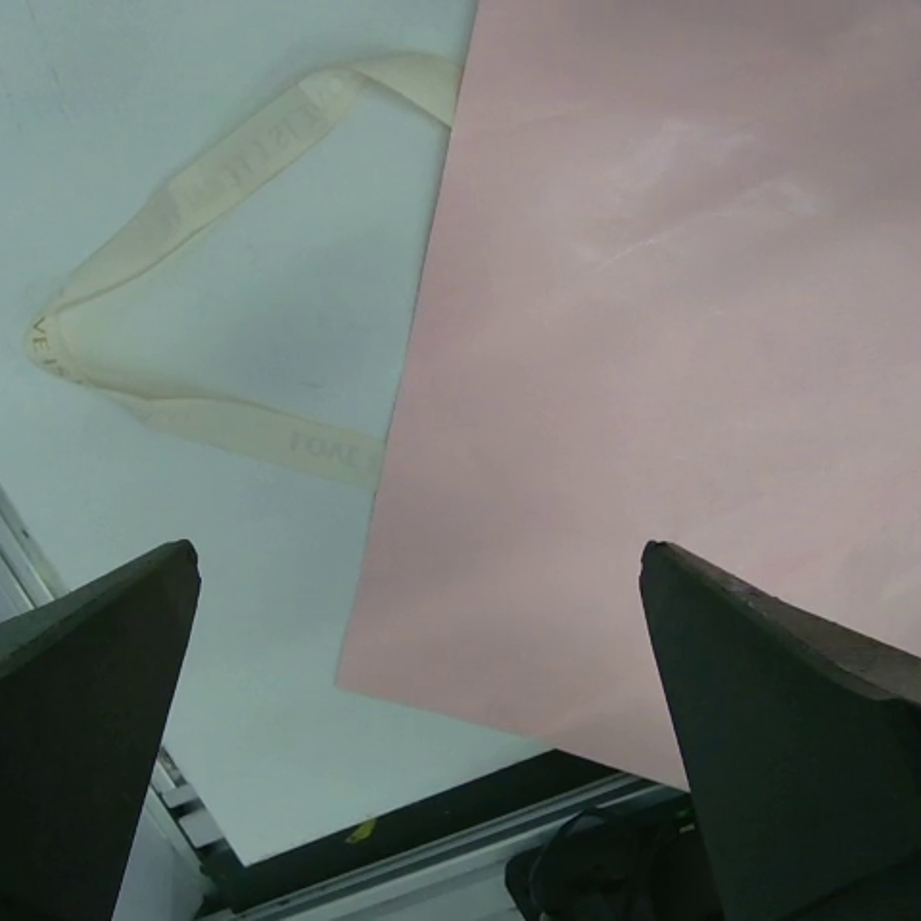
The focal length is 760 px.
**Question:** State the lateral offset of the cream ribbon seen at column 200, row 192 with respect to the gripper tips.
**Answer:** Left by 9.8 cm

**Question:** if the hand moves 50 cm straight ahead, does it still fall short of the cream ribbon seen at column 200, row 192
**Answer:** No

